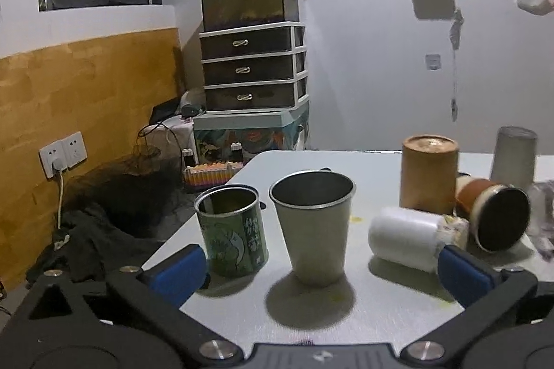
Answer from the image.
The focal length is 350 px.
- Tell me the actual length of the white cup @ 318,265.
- 4.6 inches.
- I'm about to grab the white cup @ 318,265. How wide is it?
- 2.5 inches.
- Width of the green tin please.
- 2.5 inches.
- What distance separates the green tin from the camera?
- 13.3 inches.
